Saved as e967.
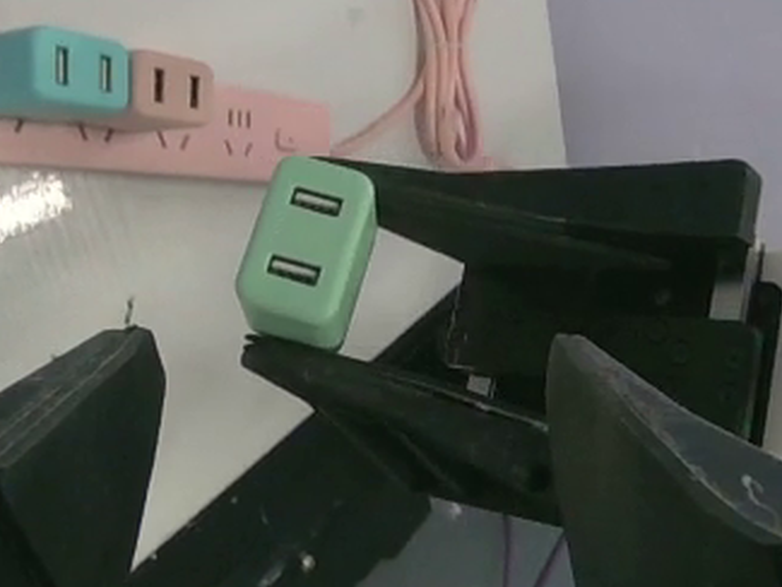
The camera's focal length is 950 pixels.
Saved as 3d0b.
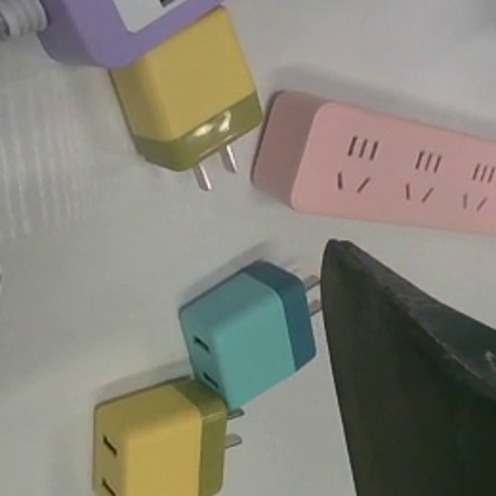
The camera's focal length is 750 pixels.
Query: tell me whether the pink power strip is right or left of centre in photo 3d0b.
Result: right
